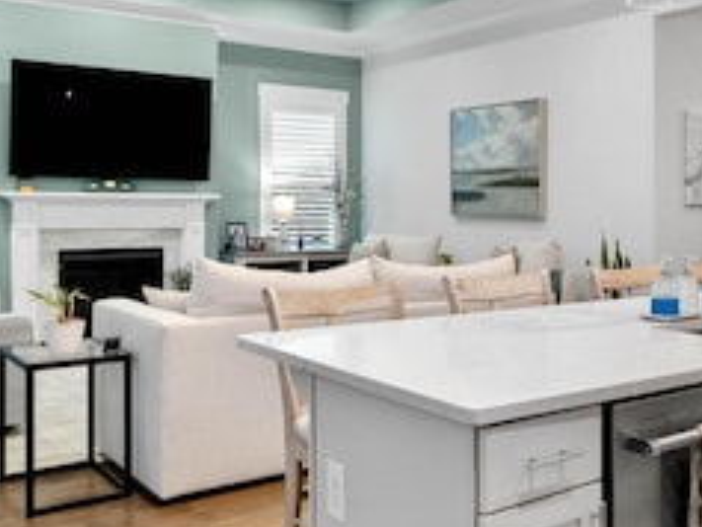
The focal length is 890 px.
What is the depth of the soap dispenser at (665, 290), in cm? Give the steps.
Opposite edges: (666, 260), (666, 320)
Real size ≈ 19.4 cm
Size in pixels = 320 - 260 = 60 px
Depth = focal length · real size / size in pixels = 890 · 19.4 / 60 = 287.8 cm
